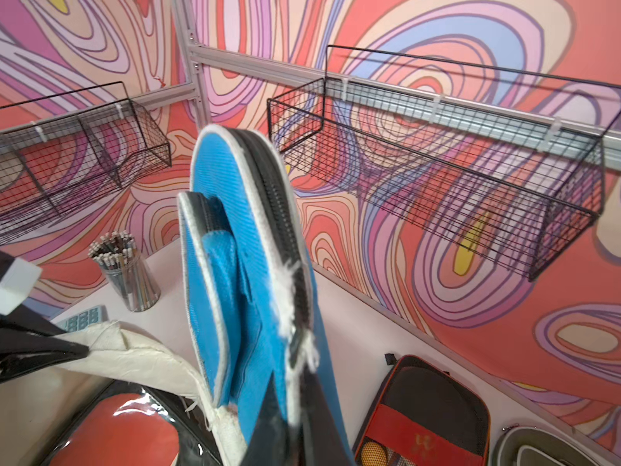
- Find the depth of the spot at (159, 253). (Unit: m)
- Its depth is about 0.754 m.
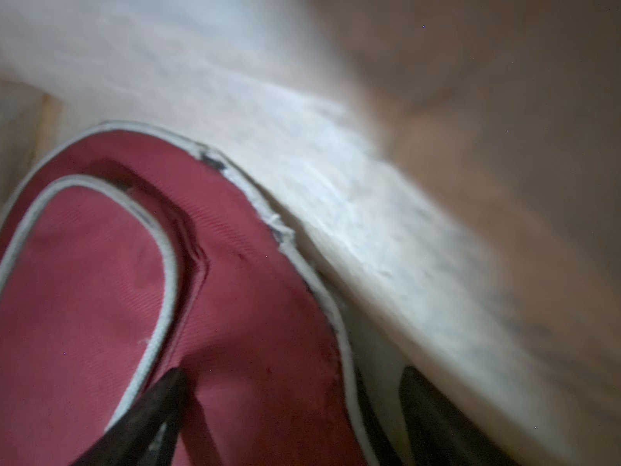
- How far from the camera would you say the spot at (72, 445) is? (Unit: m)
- Close to 0.091 m.
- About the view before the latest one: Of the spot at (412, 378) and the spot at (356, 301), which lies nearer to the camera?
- The spot at (412, 378), by the look of it.
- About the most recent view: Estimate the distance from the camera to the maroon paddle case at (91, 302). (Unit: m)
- 0.095 m.
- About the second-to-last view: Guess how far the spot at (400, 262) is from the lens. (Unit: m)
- About 0.617 m.
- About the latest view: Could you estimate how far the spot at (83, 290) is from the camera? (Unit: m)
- About 0.097 m.
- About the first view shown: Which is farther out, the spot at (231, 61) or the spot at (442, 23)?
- The spot at (231, 61) is the more distant one.
